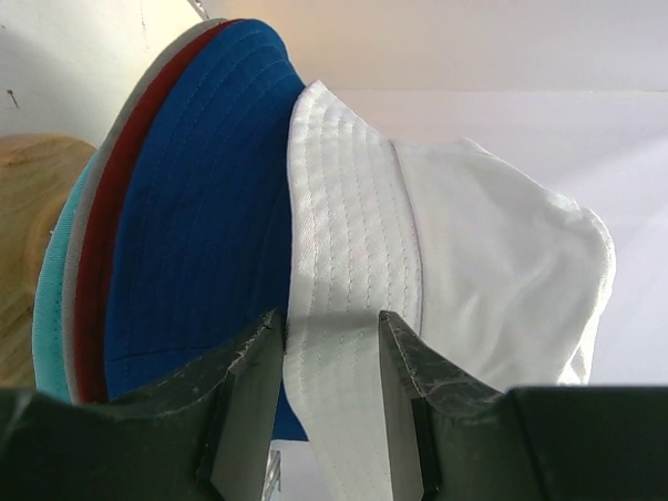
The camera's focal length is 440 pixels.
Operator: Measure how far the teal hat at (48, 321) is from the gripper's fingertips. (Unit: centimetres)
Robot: 9.8 cm
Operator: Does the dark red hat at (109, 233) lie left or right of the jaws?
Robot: Left
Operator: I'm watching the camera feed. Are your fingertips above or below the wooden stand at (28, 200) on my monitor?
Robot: Below
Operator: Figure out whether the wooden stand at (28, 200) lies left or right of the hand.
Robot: Left
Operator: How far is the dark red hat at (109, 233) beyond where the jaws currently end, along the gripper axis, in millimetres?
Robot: 20 mm
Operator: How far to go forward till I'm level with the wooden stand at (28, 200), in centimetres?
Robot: 8.4 cm
